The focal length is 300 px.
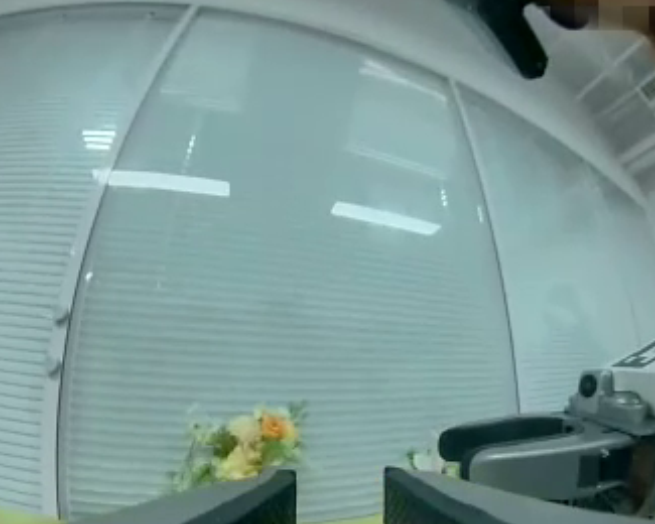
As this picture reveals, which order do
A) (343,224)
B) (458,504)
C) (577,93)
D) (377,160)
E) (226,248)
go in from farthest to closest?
1. (577,93)
2. (377,160)
3. (343,224)
4. (226,248)
5. (458,504)

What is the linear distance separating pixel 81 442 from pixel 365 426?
21.42 inches

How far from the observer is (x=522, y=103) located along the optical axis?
142.7cm

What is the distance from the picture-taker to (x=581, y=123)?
1.75 metres

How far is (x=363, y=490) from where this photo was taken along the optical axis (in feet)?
1.59

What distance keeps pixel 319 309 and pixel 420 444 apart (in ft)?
1.21

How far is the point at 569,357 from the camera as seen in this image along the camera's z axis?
2.689ft

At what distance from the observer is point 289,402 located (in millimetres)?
529

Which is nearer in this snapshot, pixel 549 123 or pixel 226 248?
pixel 226 248

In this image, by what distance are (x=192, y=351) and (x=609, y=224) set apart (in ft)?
6.64

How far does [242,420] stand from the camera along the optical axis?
1.475 ft

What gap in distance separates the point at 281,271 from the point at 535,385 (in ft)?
2.54

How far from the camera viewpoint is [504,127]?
1.25 m

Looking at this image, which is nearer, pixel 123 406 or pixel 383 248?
pixel 123 406

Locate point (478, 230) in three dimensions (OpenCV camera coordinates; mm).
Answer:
(461, -107, 884)

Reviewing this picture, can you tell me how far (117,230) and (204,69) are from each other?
1.890 feet

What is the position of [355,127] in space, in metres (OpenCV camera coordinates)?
(0.082, -0.403, 0.895)

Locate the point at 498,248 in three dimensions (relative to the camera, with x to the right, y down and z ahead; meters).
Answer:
(0.534, -0.055, 0.885)

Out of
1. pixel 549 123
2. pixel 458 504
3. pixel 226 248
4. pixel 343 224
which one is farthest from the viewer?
pixel 549 123

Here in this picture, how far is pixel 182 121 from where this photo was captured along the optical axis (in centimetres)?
72.5

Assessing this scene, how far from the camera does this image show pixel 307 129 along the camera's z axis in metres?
0.83

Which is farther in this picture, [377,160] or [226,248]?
[377,160]

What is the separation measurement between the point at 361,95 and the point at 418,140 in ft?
0.78
